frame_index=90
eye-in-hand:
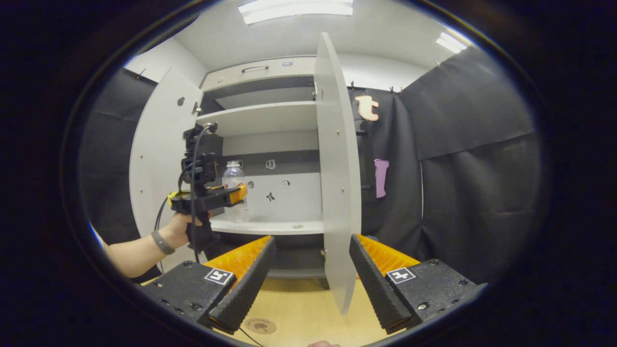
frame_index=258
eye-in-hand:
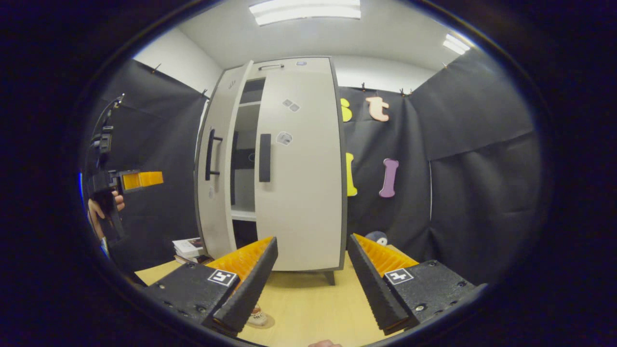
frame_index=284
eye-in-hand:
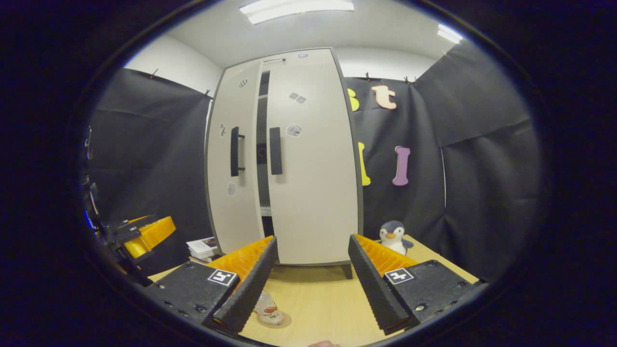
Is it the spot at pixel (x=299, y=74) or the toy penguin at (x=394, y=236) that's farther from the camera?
the toy penguin at (x=394, y=236)
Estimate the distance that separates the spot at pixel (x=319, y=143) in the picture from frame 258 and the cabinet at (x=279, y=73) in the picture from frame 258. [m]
approx. 0.406 m
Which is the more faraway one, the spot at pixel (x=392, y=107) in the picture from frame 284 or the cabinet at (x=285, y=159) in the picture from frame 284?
the spot at pixel (x=392, y=107) in the picture from frame 284
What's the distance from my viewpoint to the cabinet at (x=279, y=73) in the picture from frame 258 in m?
approx. 0.493 m
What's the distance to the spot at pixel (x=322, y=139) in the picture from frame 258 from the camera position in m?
approx. 0.455 m
